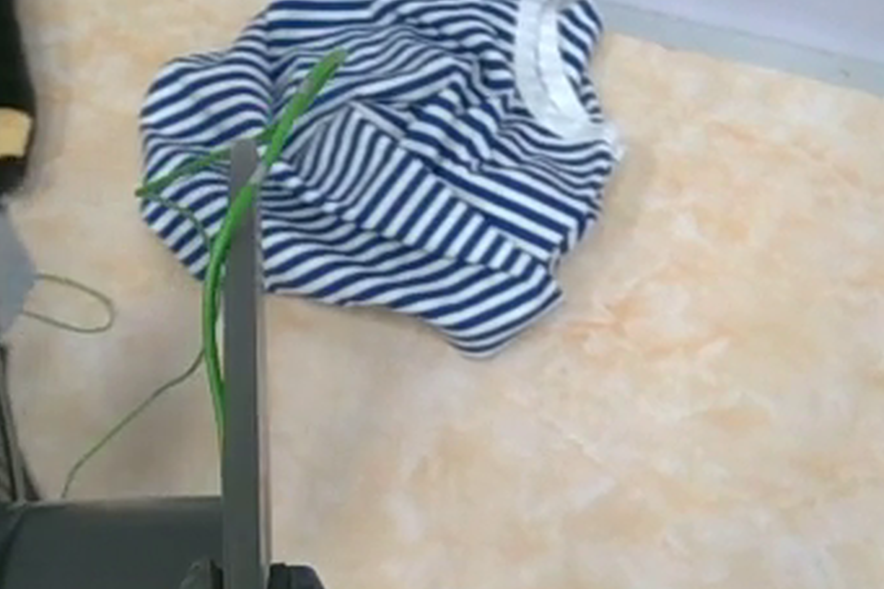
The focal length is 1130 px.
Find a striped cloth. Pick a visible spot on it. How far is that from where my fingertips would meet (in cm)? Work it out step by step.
Where the fingertips would meet: at (263, 578), depth ≈ 14.9 cm
Striped cloth: at (434, 188), depth ≈ 52.3 cm
Ahead = object depth - fingertip depth = 52.3 - 14.9 = 37.4 cm
Right of the fingertips ≈ 6.9 cm
Down from the fingertips ≈ -13.0 cm
Straight-line distance = √(ahead² + right² + down²) = √(37.4² + 6.9² + (-13.0)²) = 40.2 cm
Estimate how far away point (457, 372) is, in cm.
54.6
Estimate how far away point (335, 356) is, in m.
0.551
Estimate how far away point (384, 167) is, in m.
0.525
